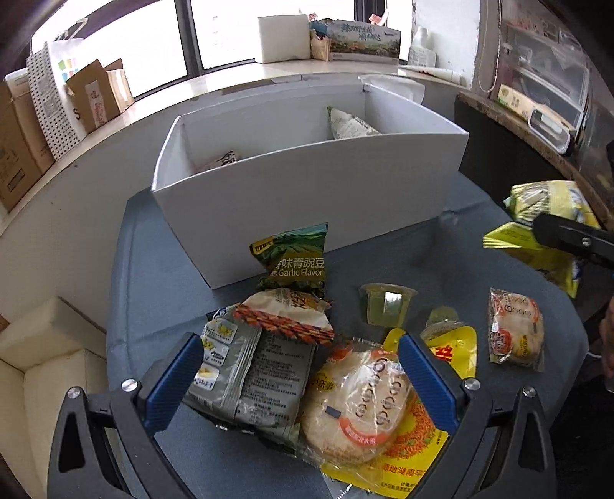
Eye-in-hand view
### Which sits further from the lens, the box at x=307, y=192 or the grey packet at x=250, y=376?
box

### How much further from the camera does the green pea bag at x=296, y=257 appear to be than the orange-edged packet at x=288, y=311? Give it in centimetres. Number only.
5.2

### Taking the surface at x=137, y=384 as the reference, how far behind it is the yellow pouch at x=415, y=449 in depth? Give it in centimetres. Number only.
3.6

